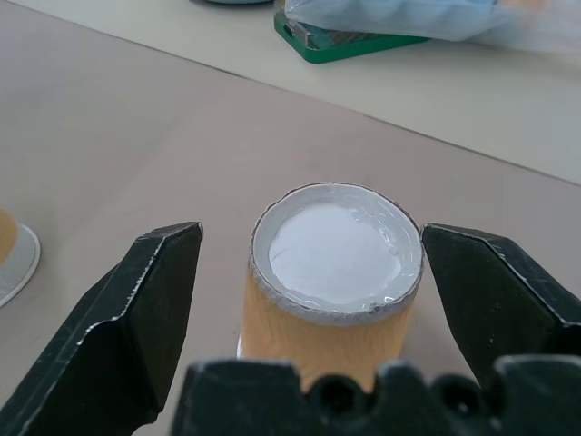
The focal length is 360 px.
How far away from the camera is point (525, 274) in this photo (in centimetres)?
6.6

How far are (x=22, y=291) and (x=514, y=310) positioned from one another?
8.89 inches

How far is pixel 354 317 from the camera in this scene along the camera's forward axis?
8.8 centimetres

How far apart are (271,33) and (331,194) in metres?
0.366

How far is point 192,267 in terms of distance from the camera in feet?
0.324

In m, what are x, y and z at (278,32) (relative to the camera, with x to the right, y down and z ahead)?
(-0.010, -0.213, 0.415)

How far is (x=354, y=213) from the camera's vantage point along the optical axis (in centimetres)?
12.1

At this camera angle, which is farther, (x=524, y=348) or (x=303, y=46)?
(x=303, y=46)

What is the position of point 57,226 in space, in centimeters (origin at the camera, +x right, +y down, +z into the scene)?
(-14.3, 0.6, 22.2)

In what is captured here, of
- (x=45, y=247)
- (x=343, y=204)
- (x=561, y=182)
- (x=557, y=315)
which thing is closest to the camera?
(x=557, y=315)

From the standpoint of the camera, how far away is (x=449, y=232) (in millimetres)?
89

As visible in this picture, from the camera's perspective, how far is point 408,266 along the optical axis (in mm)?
101

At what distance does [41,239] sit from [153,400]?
19.5cm

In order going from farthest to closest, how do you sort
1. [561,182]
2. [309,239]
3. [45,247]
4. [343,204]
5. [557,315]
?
[561,182]
[45,247]
[343,204]
[309,239]
[557,315]

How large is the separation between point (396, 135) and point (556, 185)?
0.383ft

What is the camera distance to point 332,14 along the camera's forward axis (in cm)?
32.0

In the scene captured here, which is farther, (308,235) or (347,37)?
(347,37)

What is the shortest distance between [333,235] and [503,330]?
0.048 meters

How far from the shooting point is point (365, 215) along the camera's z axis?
0.395 feet

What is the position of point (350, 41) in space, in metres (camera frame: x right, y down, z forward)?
(0.064, -0.176, 0.361)

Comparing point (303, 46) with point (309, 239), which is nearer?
point (309, 239)

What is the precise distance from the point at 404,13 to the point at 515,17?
107 millimetres

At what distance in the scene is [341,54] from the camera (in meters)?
0.371
